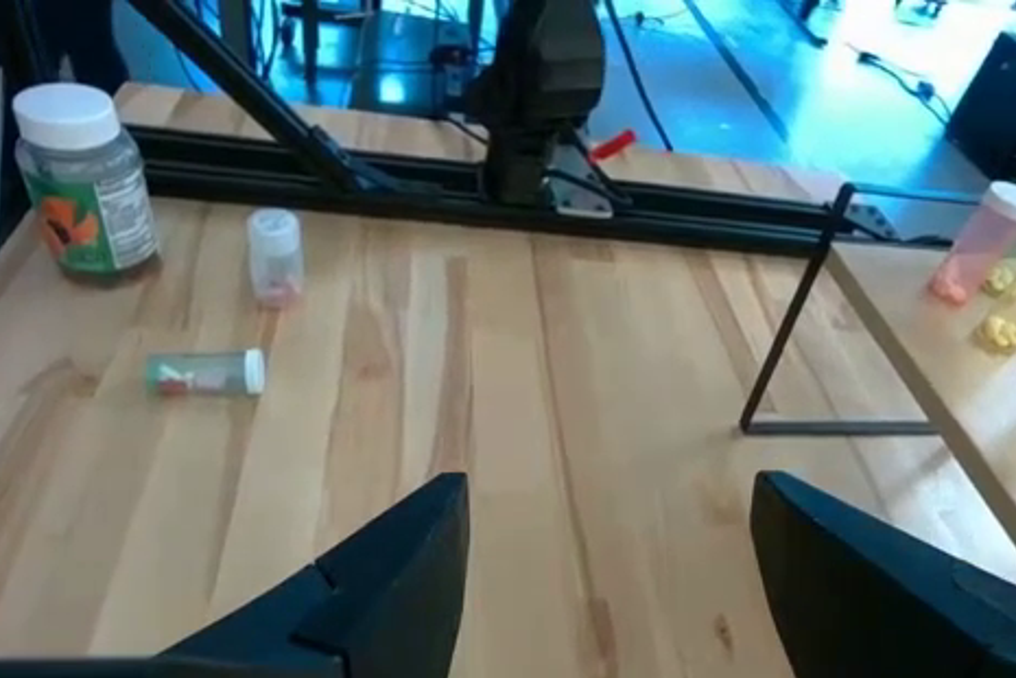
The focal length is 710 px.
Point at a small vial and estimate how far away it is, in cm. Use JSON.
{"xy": [184, 372], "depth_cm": 41.4}
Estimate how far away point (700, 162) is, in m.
0.768
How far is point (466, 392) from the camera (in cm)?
46.7
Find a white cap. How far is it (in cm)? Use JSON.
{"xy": [68, 119], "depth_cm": 39.8}
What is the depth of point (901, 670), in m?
0.071
